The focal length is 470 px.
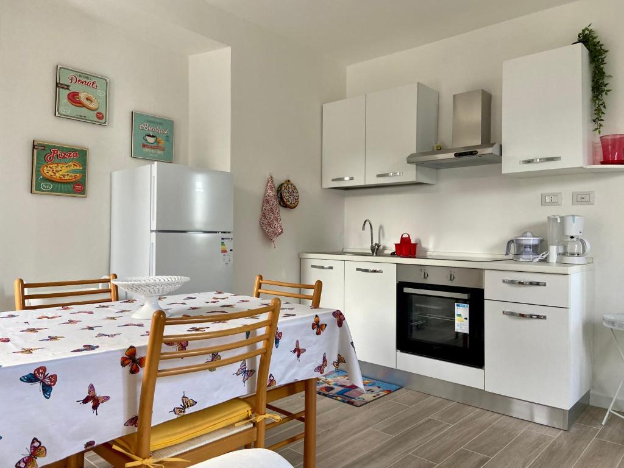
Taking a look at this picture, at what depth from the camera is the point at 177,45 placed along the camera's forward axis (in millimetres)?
3514

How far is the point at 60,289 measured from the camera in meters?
3.00

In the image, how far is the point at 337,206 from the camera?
4516 millimetres

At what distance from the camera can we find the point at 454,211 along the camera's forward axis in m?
3.82

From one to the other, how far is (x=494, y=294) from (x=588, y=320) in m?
0.65

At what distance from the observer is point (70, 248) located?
301 cm

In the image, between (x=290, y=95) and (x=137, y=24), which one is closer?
(x=137, y=24)

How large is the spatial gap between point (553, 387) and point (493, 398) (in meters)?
0.39

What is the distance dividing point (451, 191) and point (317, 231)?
122 centimetres

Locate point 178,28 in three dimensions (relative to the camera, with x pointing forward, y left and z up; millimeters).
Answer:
(3213, 904, 1396)

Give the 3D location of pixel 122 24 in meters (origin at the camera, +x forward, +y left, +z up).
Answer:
(3.20, 1.28, 1.42)

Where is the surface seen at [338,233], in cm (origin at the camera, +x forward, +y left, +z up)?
(452, -25, 0)

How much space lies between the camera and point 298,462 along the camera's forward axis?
2271 mm

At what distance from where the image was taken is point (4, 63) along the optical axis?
272 cm

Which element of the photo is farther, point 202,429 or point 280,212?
point 280,212

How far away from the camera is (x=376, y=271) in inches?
140

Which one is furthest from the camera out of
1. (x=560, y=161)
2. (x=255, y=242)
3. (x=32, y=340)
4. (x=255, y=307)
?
(x=255, y=242)

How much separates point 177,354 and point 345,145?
10.3 feet

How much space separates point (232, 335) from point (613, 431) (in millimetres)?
2407

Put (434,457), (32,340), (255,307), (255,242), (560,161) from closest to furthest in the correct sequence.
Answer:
1. (32,340)
2. (255,307)
3. (434,457)
4. (560,161)
5. (255,242)

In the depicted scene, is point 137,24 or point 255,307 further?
point 137,24

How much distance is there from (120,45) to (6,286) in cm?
176

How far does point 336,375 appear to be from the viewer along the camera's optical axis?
3.68 meters
